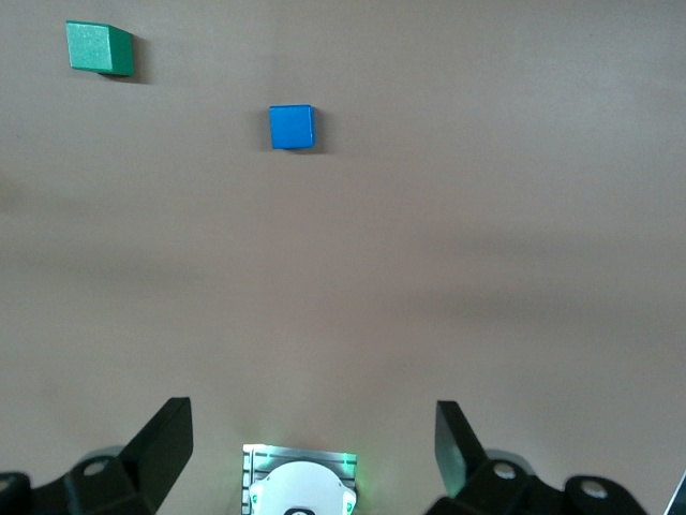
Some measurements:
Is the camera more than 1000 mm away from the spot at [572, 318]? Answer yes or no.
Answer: no
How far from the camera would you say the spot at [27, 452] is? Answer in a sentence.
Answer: That's 714 mm.
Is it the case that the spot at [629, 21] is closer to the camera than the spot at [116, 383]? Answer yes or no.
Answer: yes
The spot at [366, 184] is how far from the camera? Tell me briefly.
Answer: Around 566 mm.
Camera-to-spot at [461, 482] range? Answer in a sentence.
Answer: Its depth is about 118 mm.
